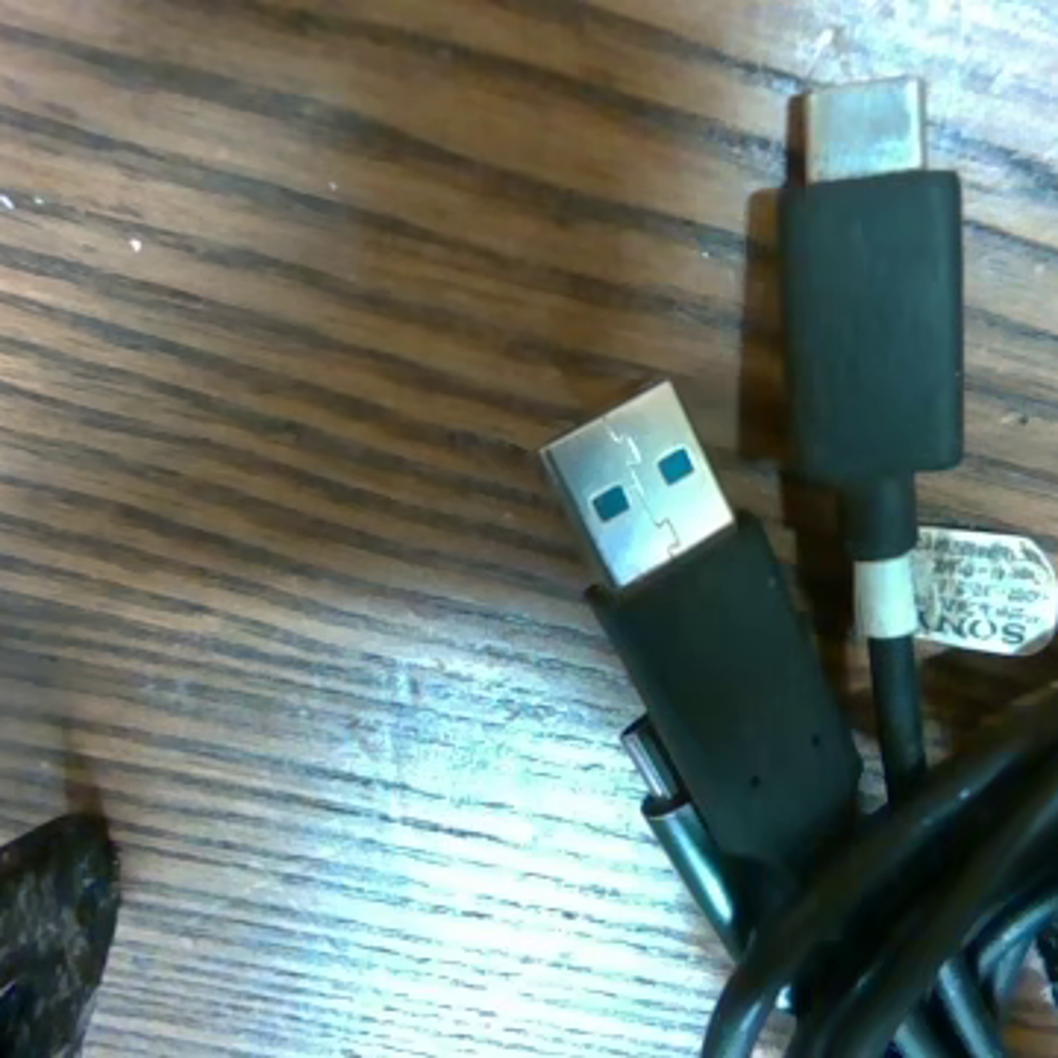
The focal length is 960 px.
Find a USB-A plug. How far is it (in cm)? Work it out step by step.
Location: (642, 492)
Endpoints: (612, 410), (806, 860)
Apparent span = √((806 - 612)² + (860 - 410)²) = 490 px
Physical span ≈ 4.2 cm
Depth = focal length × physical span / apparent span = 960 × 4.2 / 490 = 8.2 cm
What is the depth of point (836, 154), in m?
0.068
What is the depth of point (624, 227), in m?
0.073
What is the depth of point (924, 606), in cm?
8.2
